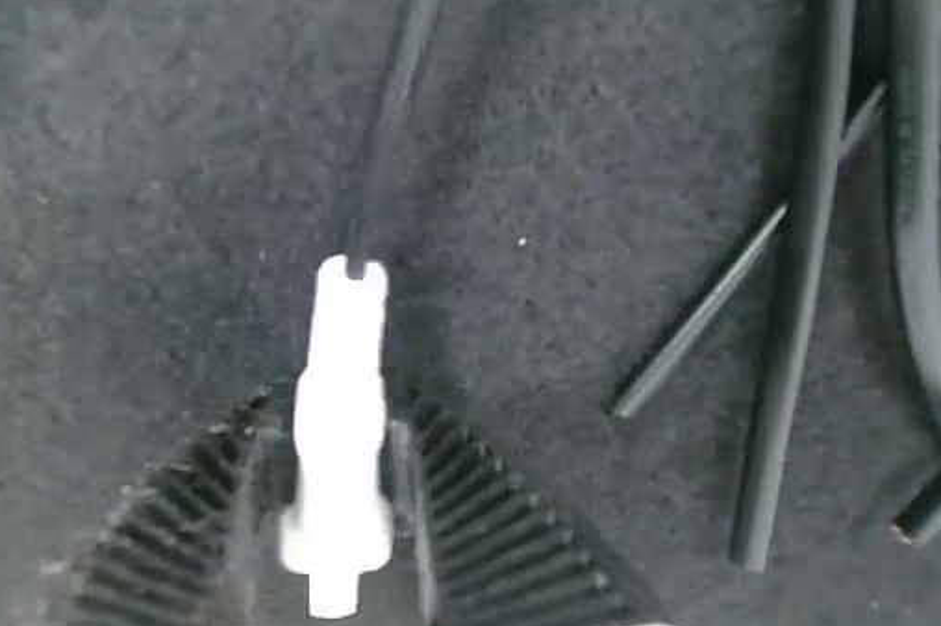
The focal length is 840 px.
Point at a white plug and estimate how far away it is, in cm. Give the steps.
Pixel: (338, 528)
Opposite edges: (336, 256), (336, 617)
Span in the image = 617 − 256 = 361 px
True span ≈ 5.0 cm
Depth = focal length × true span / span in the image = 840 × 5.0 / 361 = 11.6 cm
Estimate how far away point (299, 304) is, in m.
0.114
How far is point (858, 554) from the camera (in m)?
0.136
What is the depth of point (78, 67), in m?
0.099
